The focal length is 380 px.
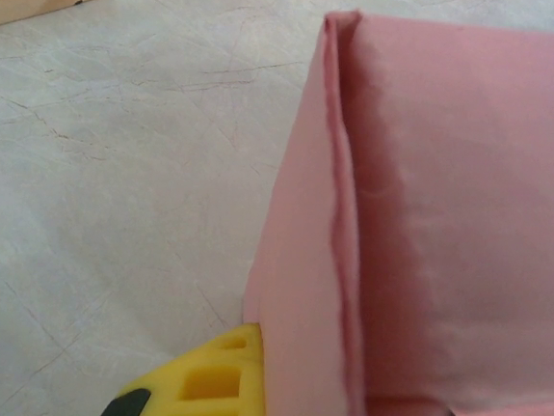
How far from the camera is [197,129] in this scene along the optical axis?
146 mm

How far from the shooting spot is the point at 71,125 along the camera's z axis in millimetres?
134

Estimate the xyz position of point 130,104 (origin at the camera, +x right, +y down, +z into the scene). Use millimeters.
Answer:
(-56, -39, 143)

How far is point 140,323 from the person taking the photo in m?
0.11

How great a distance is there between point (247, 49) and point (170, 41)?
34 mm

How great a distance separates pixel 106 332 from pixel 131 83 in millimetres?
93

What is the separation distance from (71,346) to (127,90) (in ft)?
0.31

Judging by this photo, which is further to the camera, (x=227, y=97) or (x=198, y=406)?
(x=227, y=97)

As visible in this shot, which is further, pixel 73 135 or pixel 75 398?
pixel 73 135

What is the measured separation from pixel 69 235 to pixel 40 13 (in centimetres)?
9.6

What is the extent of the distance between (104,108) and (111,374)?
9.2 centimetres

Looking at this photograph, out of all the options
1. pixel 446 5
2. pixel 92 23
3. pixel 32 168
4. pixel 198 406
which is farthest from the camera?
pixel 446 5

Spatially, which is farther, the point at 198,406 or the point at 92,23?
the point at 92,23

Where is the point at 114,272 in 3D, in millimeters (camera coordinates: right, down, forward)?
(-51, 20, 118)

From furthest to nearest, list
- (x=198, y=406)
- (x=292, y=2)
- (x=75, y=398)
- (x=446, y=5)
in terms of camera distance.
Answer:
(x=446, y=5) > (x=292, y=2) > (x=75, y=398) > (x=198, y=406)

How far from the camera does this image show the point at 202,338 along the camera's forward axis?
0.383 feet

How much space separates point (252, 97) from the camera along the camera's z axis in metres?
0.16

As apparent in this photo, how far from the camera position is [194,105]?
15.0 centimetres

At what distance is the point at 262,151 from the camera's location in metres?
0.15

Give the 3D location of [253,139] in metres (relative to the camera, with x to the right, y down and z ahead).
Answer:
(-0.009, -0.027, 0.151)

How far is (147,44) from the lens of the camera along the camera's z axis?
156 millimetres

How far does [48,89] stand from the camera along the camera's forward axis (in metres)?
0.14

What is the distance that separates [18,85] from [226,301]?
10.9cm
